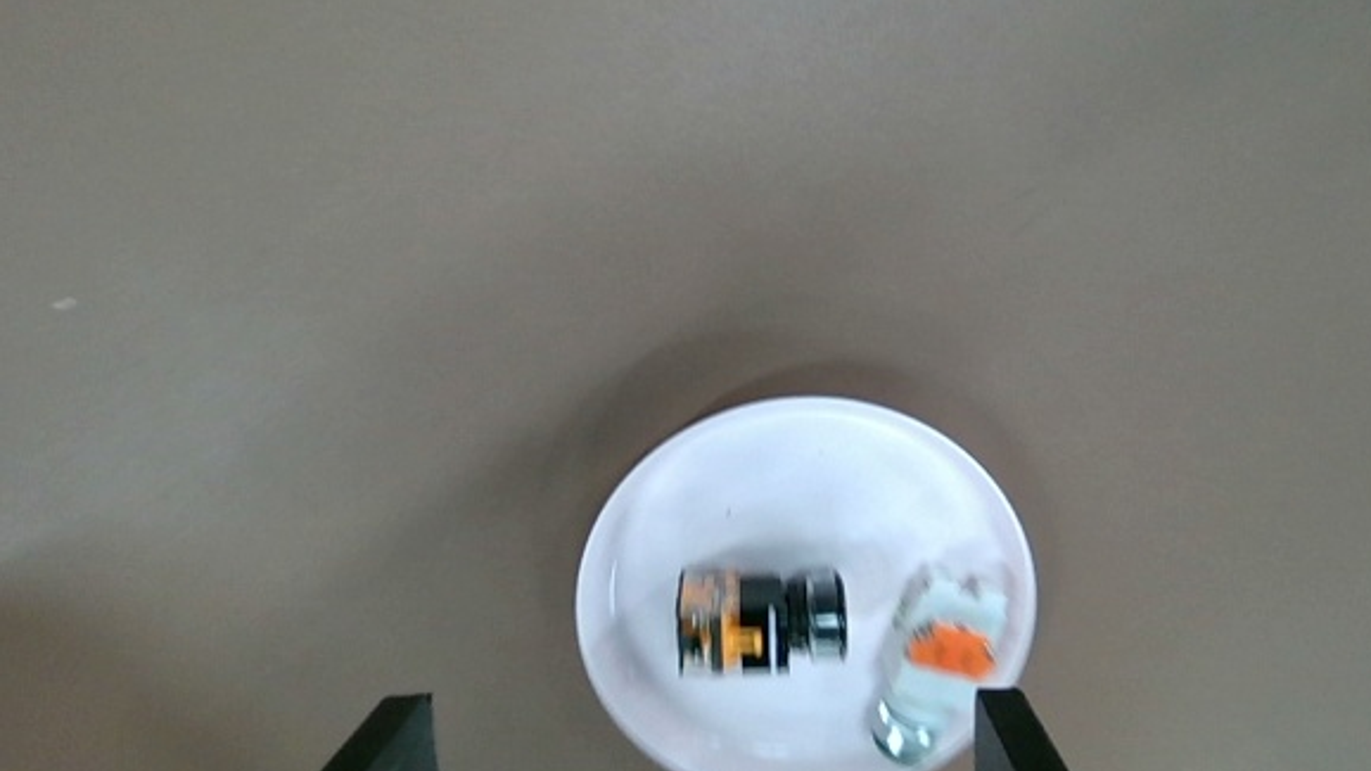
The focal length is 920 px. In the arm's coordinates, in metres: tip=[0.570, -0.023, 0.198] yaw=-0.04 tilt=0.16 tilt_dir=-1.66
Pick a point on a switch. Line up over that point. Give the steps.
Switch: pixel (949, 644)
Spot straight below the gripper: (734, 382)
Error right in the image ≈ 0.084 m
Error up in the image ≈ -0.102 m
Image right, in the arm's axes = (cos(yaw), sin(yaw)) = (cos(-0.04), sin(-0.04)) = (0.999, -0.040)
Image up, in the arm's axes = (-sin(yaw), cos(yaw)) = (0.040, 0.999)
Move = error right * image right + error up * image up = 0.084 * (0.999, -0.040) + (-0.102) * (0.040, 0.999) = (0.080, -0.105) m
Goal = tip + move = (0.570, -0.023) + (0.080, -0.105) = (0.650, -0.128) m
Length of the move = sqrt(0.080^2 + (-0.105)^2) = 0.132 m
Lined up already (within 0.02 m)? 0.132 >= 0.02, so no
